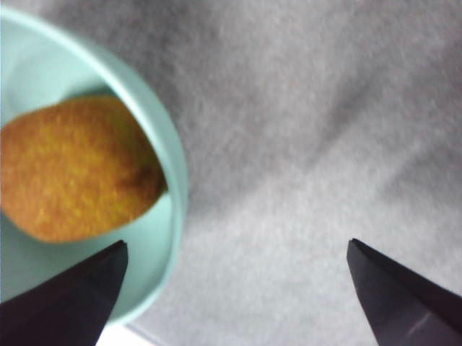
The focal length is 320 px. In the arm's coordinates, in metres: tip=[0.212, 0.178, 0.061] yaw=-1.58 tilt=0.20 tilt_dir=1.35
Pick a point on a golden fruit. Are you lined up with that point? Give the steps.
Golden fruit: at (76, 169)
Spot straight below the gripper: (253, 206)
Offset right in the image ≈ -0.056 m
Offset up in the image ≈ 0.031 m
Image right, in the arm's axes = (cos(yaw), sin(yaw)) = (cos(-1.58), sin(-1.58)) = (-0.009, -1.000)
Image up, in the arm's axes = (-sin(yaw), cos(yaw)) = (1.000, -0.009)
Move = offset right × image right + offset up × image up = -0.056 × (-0.009, -1.000) + 0.031 × (1.000, -0.009) = (0.032, 0.056) m
Target = tip + move = (0.212, 0.178) + (0.032, 0.056) = (0.244, 0.234) m
Length of the move = √(0.032² + 0.056²) = 0.064 m
Lined up (within 0.02 m)? 0.064 ≥ 0.02, so no
